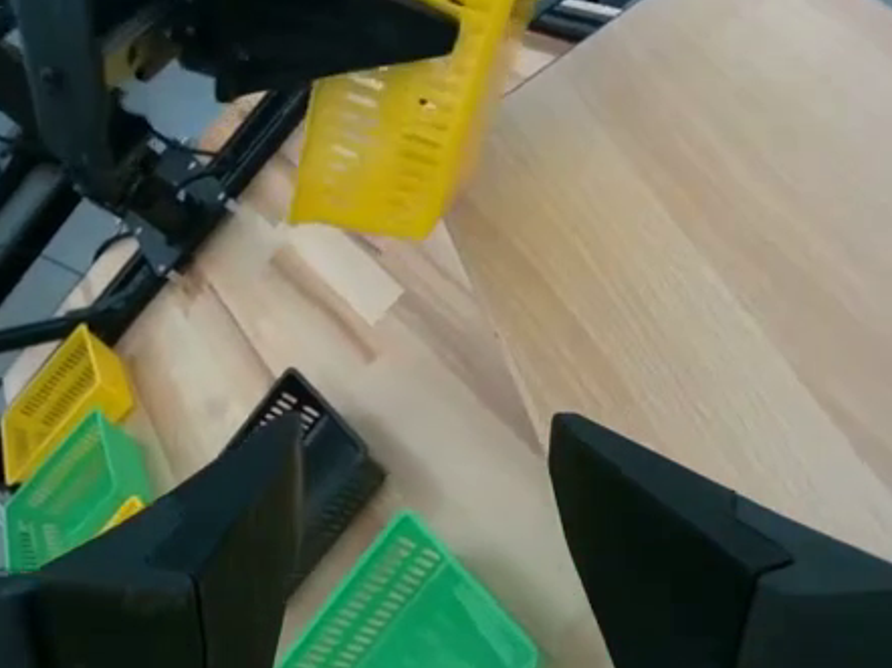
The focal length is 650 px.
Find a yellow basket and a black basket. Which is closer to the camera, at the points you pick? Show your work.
Yellow basket: pixel (31, 424), depth ≈ 74.5 cm
Black basket: pixel (291, 394), depth ≈ 50.3 cm
Compare the depths: 50.3 < 74.5
Answer: black basket
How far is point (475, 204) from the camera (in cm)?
33.4
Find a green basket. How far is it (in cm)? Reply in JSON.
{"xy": [89, 475], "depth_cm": 66.2}
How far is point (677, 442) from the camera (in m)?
0.23
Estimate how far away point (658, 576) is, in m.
0.07
